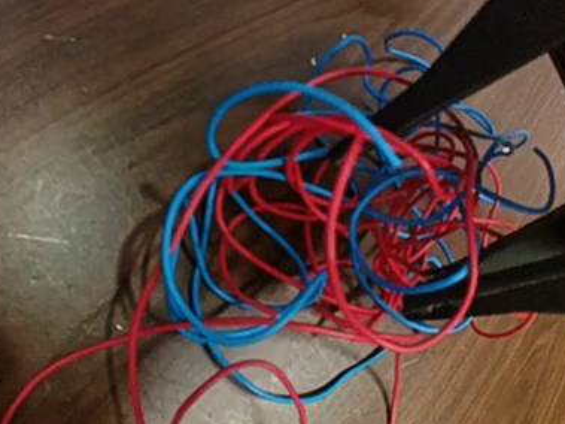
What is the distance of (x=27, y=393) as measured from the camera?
0.114 meters

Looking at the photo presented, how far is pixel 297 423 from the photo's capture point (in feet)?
0.509

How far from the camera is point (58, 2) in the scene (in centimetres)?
13.4

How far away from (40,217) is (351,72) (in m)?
0.106

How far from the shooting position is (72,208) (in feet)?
0.424

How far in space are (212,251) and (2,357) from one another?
68 mm

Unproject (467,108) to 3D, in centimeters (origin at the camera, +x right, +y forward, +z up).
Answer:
(8.4, 21.4, 4.7)

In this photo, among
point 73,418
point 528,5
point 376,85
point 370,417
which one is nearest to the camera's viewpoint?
point 528,5

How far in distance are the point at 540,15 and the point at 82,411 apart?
0.146m

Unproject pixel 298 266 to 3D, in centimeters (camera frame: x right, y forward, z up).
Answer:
(0.5, 16.3, -1.8)

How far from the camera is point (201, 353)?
142mm

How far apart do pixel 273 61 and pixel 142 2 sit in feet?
0.167

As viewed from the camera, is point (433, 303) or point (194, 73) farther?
point (194, 73)

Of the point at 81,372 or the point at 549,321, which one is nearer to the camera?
the point at 81,372

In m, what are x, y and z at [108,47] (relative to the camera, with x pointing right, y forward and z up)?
(-0.053, 0.141, 0.050)

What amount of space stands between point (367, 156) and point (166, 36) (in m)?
0.075

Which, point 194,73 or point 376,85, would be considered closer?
point 194,73

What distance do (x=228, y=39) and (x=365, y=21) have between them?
0.070 m

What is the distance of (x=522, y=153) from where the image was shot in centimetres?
25.3

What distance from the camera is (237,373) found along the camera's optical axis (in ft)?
0.481

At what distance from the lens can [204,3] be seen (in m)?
0.162

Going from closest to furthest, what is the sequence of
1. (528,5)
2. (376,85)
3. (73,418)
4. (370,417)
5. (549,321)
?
1. (528,5)
2. (73,418)
3. (370,417)
4. (376,85)
5. (549,321)

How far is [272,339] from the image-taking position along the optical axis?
6.11 inches
